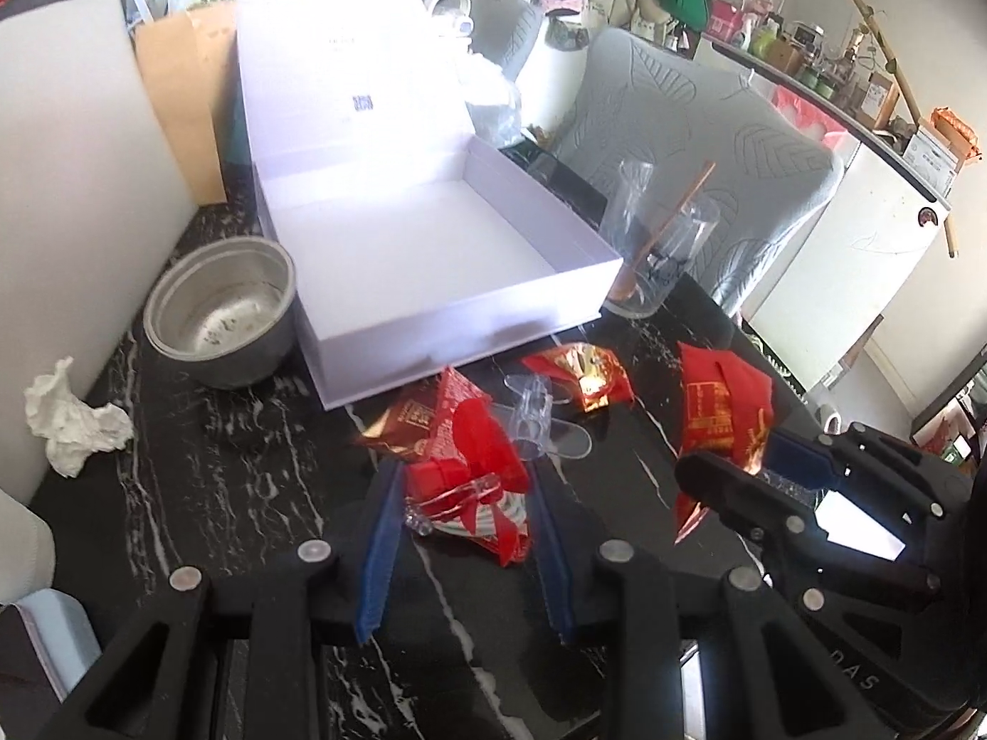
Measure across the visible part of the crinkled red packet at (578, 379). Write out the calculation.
Real size ~ 4.4 cm
Opposite edges: (570, 344), (586, 412)
Apparent size = sqrt((586 - 570)**2 + (412 - 344)**2) = 70 px
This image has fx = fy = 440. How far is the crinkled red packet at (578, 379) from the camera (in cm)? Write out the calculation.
Depth = focal length * real size / apparent size = 440 * 4.4 / 70 = 27.7 cm
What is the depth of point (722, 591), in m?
0.061
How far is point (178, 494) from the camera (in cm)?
19.4
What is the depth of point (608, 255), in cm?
31.1
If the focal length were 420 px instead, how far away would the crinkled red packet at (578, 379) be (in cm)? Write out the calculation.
Depth = focal length * real size / apparent size = 420 * 4.4 / 70 = 26.4 cm
